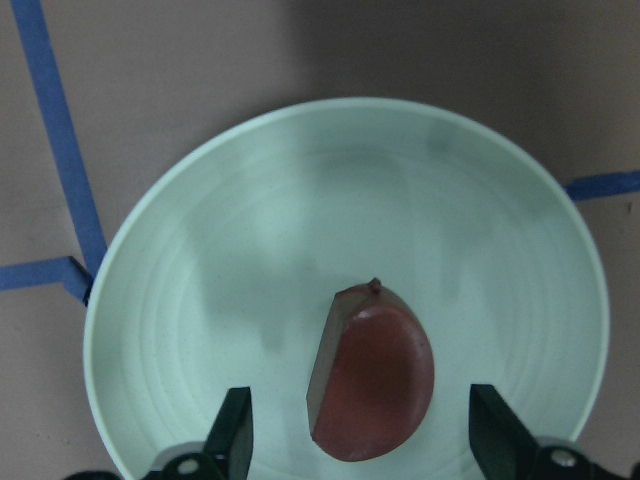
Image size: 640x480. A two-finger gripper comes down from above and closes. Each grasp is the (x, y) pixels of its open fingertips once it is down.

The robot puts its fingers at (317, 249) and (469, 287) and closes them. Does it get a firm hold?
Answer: No

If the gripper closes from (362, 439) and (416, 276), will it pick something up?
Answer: Yes

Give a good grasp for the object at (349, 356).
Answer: [[293, 341], [441, 371]]

